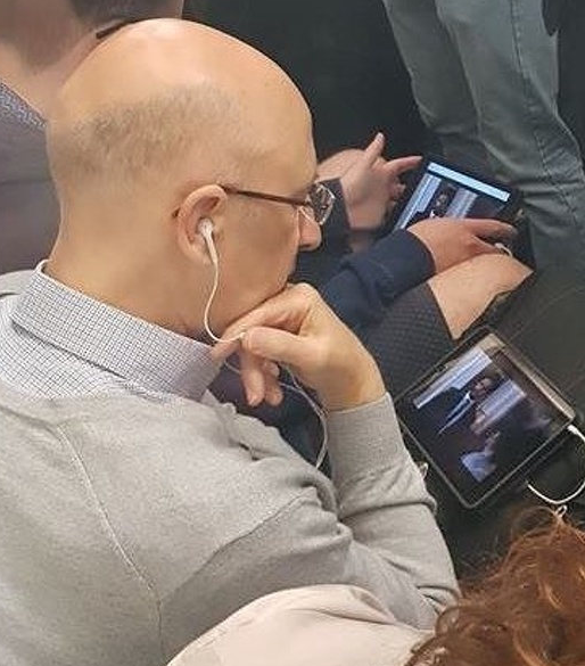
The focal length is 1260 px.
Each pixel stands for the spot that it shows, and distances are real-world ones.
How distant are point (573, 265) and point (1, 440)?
101cm

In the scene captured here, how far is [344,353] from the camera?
1.14 meters

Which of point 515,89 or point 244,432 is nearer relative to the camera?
point 244,432

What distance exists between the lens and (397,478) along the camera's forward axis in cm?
116

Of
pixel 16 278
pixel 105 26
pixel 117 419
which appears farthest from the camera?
pixel 105 26

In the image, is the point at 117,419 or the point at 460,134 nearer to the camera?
the point at 117,419

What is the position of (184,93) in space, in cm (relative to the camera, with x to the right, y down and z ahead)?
(-9, -20, 106)

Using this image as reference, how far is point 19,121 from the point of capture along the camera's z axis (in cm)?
143

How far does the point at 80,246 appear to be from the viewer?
3.50 ft

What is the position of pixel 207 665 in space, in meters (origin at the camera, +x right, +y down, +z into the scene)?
(-0.05, 0.21, 0.81)

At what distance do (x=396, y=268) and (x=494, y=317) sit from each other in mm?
141

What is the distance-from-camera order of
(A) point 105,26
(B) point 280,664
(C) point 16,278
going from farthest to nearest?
1. (A) point 105,26
2. (C) point 16,278
3. (B) point 280,664

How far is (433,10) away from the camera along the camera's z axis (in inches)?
62.8

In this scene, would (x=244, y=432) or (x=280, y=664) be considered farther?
(x=244, y=432)

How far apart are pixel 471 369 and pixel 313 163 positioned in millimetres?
484

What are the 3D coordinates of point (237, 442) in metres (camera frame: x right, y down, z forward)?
(-0.05, 0.09, 1.03)

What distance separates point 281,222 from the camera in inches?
42.9

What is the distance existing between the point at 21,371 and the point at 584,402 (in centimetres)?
74

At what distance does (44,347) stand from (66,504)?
0.48 feet

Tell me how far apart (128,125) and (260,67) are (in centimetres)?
13

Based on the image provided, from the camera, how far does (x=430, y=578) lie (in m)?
1.12

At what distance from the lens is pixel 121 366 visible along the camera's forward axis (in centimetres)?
101

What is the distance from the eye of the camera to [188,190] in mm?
1047
